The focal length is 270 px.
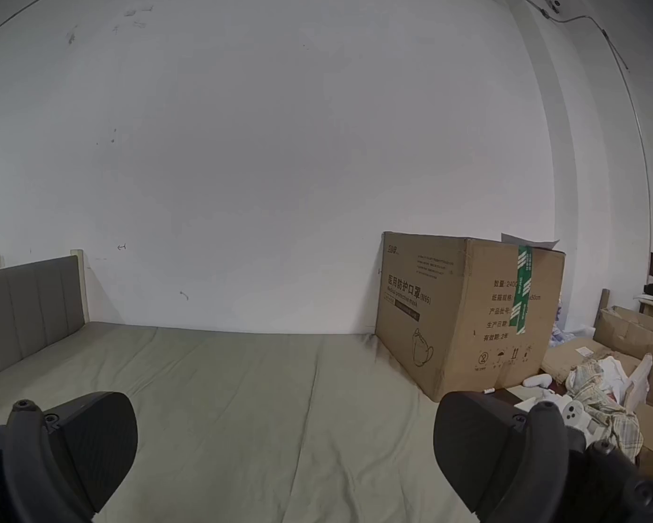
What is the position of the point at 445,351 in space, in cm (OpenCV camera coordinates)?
(35.9, 25.9, 72.0)

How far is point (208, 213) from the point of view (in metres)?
1.091

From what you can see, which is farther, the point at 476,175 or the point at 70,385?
the point at 476,175

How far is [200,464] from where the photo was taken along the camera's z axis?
1.296ft

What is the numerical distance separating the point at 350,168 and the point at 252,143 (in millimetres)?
455

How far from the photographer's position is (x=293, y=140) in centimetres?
112.5

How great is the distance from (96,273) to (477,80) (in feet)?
7.900

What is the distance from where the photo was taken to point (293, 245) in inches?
46.53

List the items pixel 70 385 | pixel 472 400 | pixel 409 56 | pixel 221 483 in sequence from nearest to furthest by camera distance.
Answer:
pixel 472 400
pixel 221 483
pixel 70 385
pixel 409 56

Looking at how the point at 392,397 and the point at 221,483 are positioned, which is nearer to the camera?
the point at 221,483

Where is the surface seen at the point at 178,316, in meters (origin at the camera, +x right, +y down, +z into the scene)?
(-0.692, 0.263, 1.112)

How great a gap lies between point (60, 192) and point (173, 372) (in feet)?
3.882

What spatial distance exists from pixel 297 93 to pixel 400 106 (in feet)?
1.703

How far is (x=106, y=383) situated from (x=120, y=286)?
2.092 feet

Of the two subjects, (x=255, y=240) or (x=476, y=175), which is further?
(x=476, y=175)

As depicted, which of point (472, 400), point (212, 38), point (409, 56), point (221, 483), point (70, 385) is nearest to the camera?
point (472, 400)

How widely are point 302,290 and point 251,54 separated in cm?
119.1

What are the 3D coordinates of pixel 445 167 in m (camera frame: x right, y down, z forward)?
(0.630, -0.483, 1.273)

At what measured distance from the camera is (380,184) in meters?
1.223

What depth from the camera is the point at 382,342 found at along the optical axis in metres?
1.180

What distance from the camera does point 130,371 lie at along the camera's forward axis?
66.2 centimetres

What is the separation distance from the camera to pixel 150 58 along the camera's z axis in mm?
918

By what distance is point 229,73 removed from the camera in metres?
1.024
